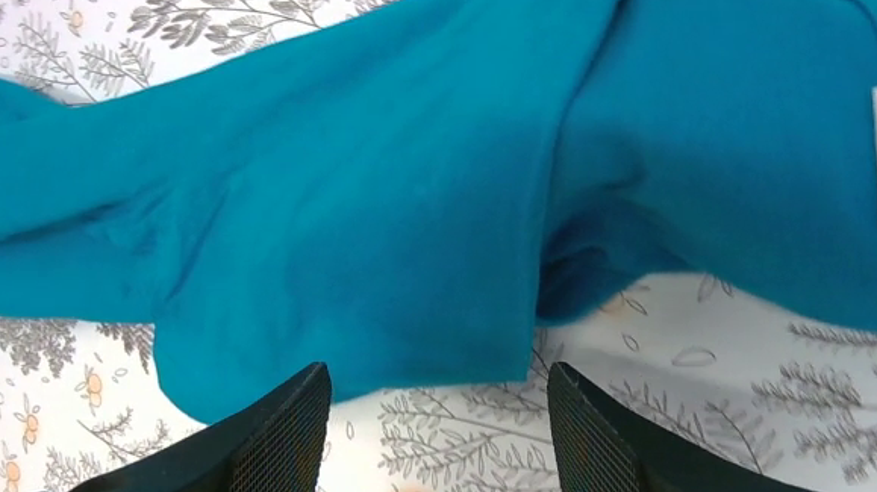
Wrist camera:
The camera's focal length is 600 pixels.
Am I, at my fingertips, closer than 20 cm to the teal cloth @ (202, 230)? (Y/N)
Y

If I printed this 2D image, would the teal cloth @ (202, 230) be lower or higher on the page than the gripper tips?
higher

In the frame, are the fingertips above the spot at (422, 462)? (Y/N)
Y

